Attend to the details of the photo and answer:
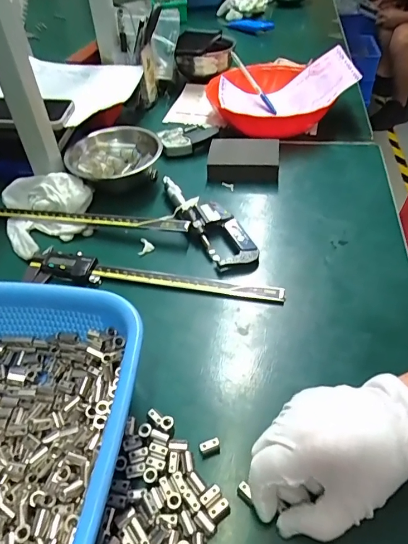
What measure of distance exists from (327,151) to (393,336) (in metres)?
0.342

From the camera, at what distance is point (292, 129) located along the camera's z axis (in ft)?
2.079

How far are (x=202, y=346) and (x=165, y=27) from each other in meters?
0.609

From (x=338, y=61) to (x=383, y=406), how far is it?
2.012 feet

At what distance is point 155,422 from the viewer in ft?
1.053

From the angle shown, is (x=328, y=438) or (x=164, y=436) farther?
(x=164, y=436)

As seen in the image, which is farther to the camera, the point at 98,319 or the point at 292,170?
the point at 292,170

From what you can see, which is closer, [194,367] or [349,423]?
[349,423]

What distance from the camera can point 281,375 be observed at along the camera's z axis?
353 mm

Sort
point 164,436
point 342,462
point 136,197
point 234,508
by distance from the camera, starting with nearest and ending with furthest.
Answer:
1. point 342,462
2. point 234,508
3. point 164,436
4. point 136,197

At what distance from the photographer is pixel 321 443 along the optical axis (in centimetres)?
23.8

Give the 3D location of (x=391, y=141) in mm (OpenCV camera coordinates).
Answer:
(1056, -735, 2315)

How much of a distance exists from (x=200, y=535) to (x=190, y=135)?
1.722 feet

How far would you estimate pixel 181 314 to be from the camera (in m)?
0.401

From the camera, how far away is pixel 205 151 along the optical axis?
24.13 inches

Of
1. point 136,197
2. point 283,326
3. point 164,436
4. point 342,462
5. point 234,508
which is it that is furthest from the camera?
point 136,197

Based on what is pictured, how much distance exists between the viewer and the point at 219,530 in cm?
27.5

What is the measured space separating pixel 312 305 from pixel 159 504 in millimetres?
224

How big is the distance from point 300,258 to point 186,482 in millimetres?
258

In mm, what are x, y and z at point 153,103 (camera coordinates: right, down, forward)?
(-93, -309, 752)

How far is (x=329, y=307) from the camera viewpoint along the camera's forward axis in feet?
1.316

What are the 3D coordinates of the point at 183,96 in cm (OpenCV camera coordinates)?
(-3.9, -32.6, 76.0)

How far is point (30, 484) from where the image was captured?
286 millimetres
